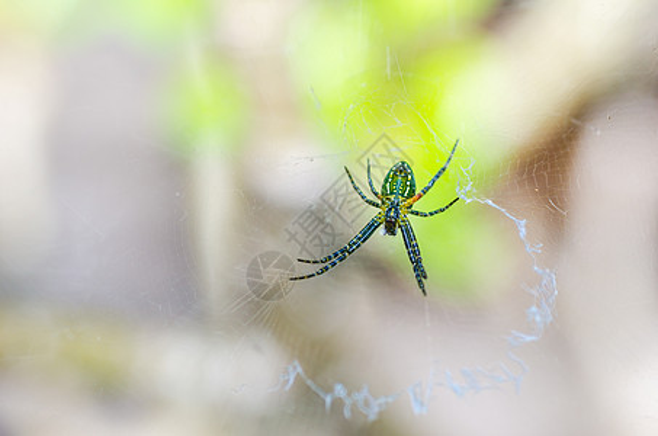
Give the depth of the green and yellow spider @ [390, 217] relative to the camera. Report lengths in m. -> 0.075 m
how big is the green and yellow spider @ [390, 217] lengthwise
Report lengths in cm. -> 3.0 cm
